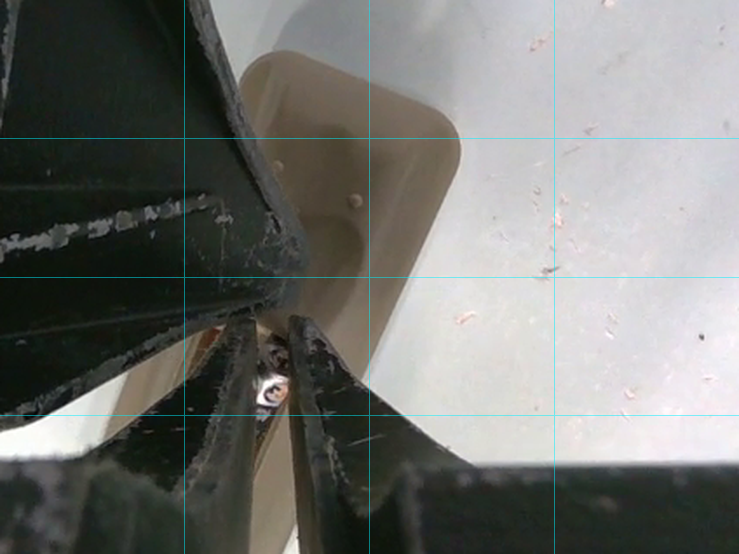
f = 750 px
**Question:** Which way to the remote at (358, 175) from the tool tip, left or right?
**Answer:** right

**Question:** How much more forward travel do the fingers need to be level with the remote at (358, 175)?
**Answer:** approx. 2.8 cm

